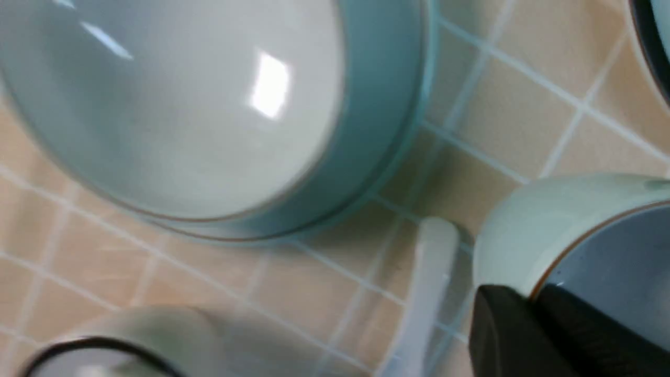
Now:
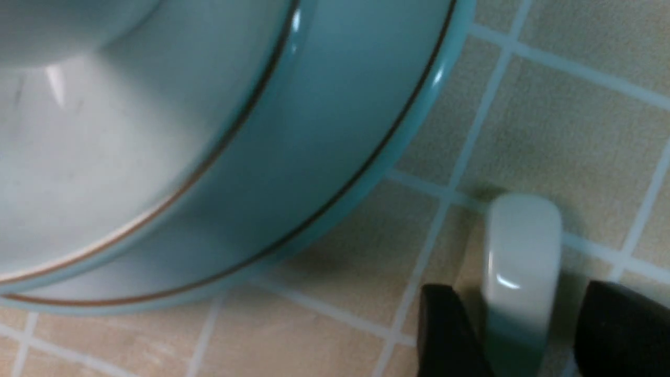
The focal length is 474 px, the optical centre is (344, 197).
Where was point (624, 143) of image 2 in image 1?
[500, 200]
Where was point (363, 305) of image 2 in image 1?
[350, 263]
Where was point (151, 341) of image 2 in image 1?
[230, 265]
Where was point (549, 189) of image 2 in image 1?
[457, 217]
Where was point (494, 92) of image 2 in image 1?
[437, 162]
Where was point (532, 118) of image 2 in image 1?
[454, 179]
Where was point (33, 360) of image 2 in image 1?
[160, 267]
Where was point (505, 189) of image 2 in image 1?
[432, 214]
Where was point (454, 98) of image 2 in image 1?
[415, 162]
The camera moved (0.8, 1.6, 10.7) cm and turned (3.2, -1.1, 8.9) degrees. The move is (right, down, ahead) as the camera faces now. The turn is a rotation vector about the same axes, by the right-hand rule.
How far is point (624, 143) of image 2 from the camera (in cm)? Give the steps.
Same point in image 1: (500, 200)
Lens distortion: small
Without the rotation = (500, 200) rotated by (-3.2, 1.1, -8.9) degrees = (511, 201)
Disparity in x = 511 - 624 = -113 px
Pixels from centre = 511 - 344 = 167 px
Depth = (focal length · move right - pixels from centre · move ahead) / disparity = (474 · 0.8 - 167 · 10.7) / (-113) = (379.2 - 1786.9) / (-113) = -1407.7 / (-113) = 12.5 cm
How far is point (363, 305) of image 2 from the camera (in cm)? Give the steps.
Same point in image 1: (350, 263)
Lens distortion: small
Without the rotation = (350, 263) rotated by (-3.2, 1.1, -8.9) degrees = (371, 288)
Disparity in y = 288 - 305 = -17 px
Pixels from centre = 288 - 197 = 91 px
Depth = (focal length · move down - pixels from centre · move ahead) / disparity = (474 · 1.6 - 91 · 10.7) / (-17) = (758.4 - 973.7) / (-17) = -215.3 / (-17) = 12.7 cm
